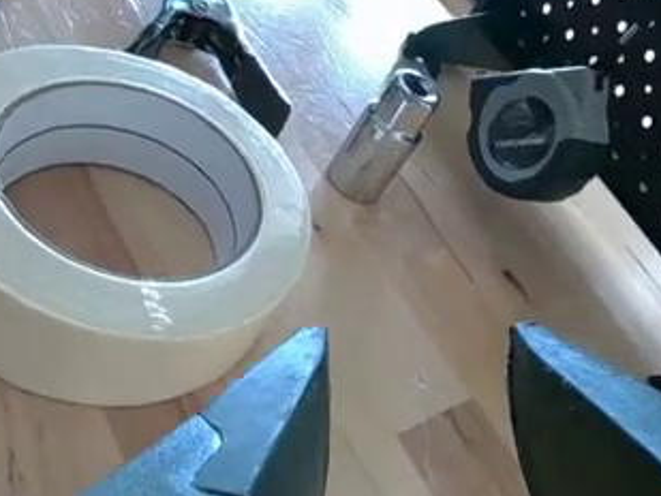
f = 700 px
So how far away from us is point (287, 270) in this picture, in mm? Point (287, 270) is at a depth of 210 millimeters.
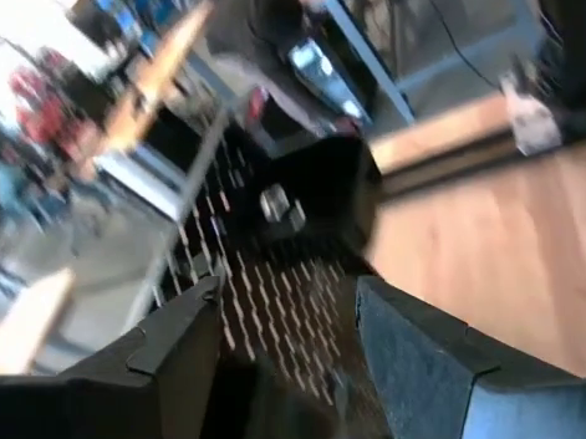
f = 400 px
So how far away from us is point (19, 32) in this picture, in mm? Point (19, 32) is at a depth of 3557 millimeters.
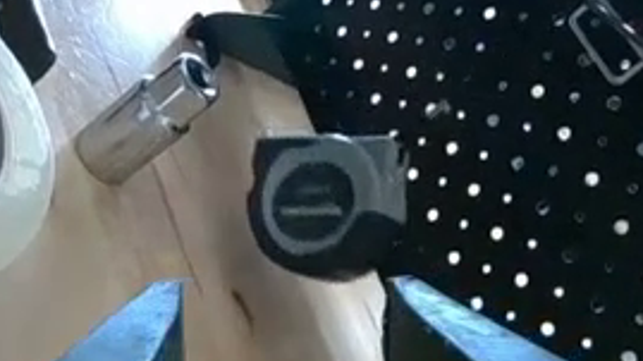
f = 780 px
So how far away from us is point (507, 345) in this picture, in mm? Point (507, 345) is at a depth of 86 millimeters.
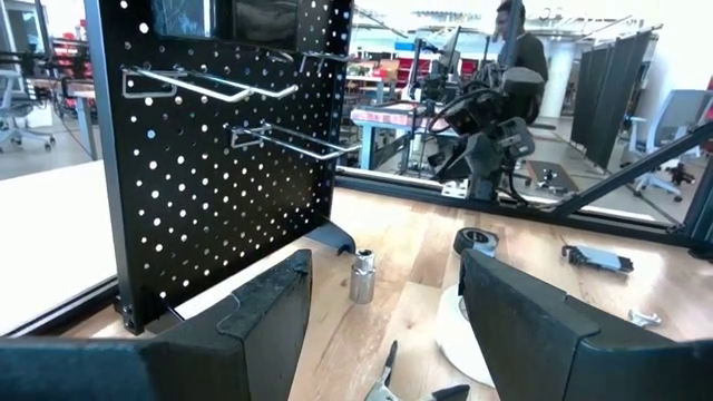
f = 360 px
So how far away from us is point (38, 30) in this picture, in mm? Point (38, 30) is at a depth of 3151 millimeters.
